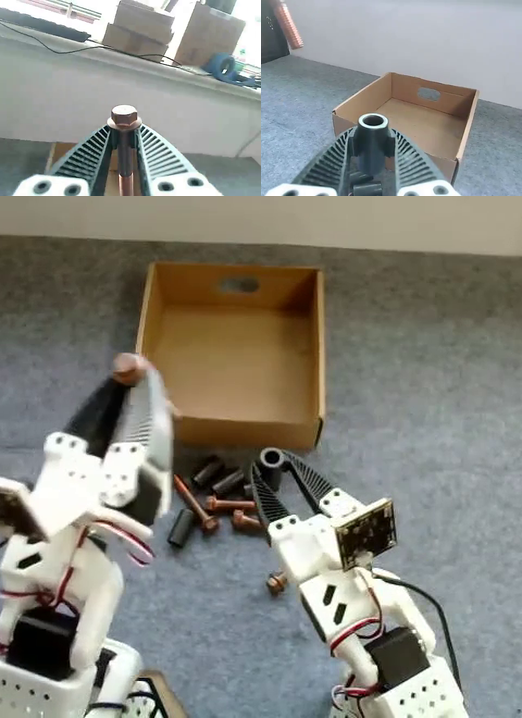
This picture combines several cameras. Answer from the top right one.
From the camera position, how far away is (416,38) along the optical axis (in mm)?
484

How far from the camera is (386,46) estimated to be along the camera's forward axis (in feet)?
1.767

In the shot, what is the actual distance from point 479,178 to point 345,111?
0.224 metres

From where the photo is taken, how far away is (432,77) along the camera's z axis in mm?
506

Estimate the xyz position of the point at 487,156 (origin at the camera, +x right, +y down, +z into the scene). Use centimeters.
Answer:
(14.1, 8.8, 28.0)

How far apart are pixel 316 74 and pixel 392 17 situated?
298 millimetres

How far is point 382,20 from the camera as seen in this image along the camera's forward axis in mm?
509

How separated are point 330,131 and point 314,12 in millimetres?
472

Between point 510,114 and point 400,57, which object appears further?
point 400,57

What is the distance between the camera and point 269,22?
0.686 meters

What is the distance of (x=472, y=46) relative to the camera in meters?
0.429

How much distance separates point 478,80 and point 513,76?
7.2cm

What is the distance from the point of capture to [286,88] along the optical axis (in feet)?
1.656

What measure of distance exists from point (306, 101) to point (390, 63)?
255mm

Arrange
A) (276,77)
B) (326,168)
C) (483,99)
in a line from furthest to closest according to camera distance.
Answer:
1. (276,77)
2. (483,99)
3. (326,168)

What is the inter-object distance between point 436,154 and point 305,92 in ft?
1.195

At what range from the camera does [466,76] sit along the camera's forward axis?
46.3 cm

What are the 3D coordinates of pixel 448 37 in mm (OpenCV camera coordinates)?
(131, -145, 445)

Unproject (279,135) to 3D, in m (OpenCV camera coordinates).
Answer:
(-0.209, 0.068, 0.334)

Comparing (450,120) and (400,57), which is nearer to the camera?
(450,120)

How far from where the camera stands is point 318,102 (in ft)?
1.424

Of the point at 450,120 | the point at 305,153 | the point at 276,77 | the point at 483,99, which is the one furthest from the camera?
the point at 276,77

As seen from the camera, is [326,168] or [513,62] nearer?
[326,168]
